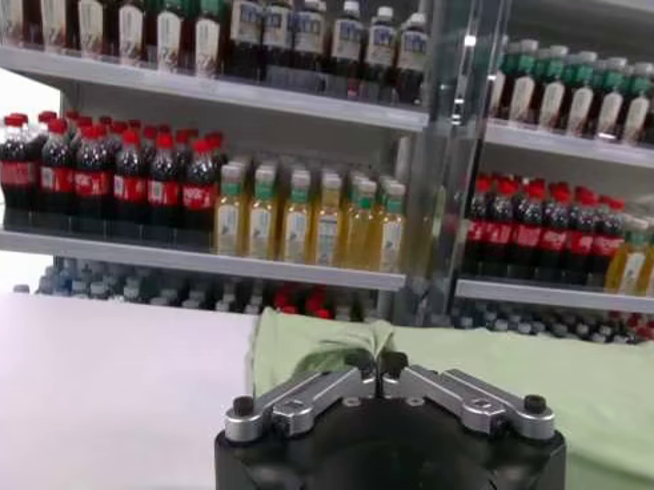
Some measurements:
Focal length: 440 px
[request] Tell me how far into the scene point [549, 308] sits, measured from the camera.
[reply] Roughly 129.6 centimeters from the viewpoint.
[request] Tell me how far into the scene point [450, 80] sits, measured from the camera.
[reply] Roughly 86.7 centimeters from the viewpoint.
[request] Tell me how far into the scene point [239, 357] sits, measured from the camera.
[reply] Roughly 40.6 centimeters from the viewpoint.
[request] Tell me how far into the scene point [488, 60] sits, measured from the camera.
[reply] Roughly 80.8 centimeters from the viewpoint.
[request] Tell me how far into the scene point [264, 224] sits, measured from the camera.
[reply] Roughly 95.8 centimeters from the viewpoint.
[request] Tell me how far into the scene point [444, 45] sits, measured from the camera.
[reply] Roughly 91.3 centimeters from the viewpoint.
